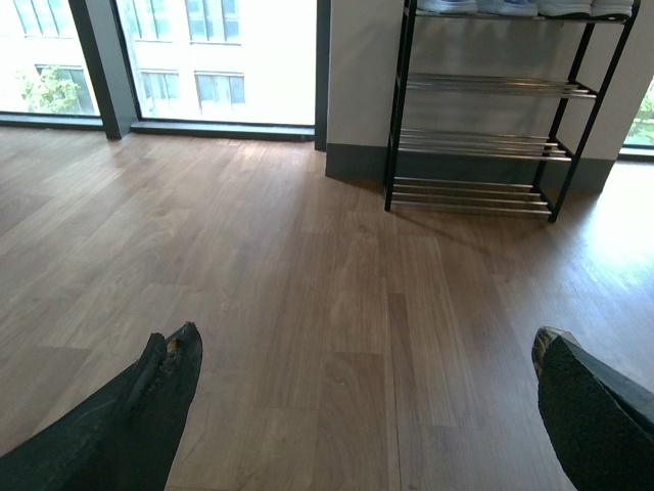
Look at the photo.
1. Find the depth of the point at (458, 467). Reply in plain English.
The distance from the camera to the point at (458, 467) is 0.563 m.
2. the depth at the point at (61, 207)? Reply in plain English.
The point at (61, 207) lies at roughly 1.210 m from the camera.
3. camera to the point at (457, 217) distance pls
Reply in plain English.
The camera sees the point at (457, 217) at a depth of 1.174 m.
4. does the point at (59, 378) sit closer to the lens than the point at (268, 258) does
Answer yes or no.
yes
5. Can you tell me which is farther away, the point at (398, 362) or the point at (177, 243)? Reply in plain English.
Looking at the point at (398, 362) and the point at (177, 243), the one further back is the point at (177, 243).
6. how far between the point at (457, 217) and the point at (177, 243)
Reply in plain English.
The straight-line distance between the point at (457, 217) and the point at (177, 243) is 0.773 m.
